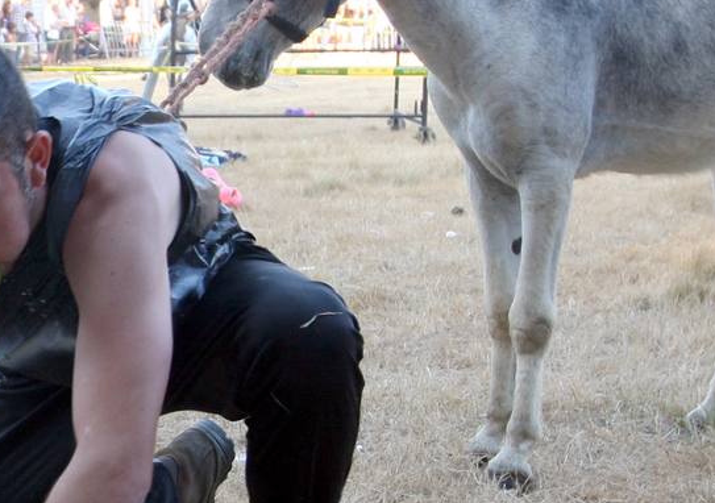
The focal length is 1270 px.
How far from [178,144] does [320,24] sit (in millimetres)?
1382

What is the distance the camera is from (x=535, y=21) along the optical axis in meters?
3.88

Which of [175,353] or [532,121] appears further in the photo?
[532,121]

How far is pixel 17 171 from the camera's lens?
204 cm

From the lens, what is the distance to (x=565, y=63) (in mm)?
3908

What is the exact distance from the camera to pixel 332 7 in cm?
377

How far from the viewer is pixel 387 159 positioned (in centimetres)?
1091

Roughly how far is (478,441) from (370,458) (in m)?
0.38

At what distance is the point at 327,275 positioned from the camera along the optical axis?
21.3 feet

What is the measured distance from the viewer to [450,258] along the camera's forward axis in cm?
692

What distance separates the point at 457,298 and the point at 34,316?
12.3 feet

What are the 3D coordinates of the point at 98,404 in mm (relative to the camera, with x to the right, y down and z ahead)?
(-420, 250, 2022)

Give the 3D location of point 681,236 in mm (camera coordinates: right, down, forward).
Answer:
(1828, -84, 7604)

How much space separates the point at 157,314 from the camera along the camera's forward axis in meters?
2.08

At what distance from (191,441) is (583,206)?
5973 mm

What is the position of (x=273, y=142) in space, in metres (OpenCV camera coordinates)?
(-0.85, -1.09, 12.77)

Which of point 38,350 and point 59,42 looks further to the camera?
point 59,42

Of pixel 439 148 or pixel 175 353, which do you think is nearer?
pixel 175 353

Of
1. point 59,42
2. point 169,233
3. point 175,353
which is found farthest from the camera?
point 59,42

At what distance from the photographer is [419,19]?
12.8 ft

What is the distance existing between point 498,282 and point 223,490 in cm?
117

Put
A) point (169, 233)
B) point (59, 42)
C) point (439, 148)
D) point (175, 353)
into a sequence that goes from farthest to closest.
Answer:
point (59, 42) → point (439, 148) → point (175, 353) → point (169, 233)

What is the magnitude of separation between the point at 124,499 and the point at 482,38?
7.35ft
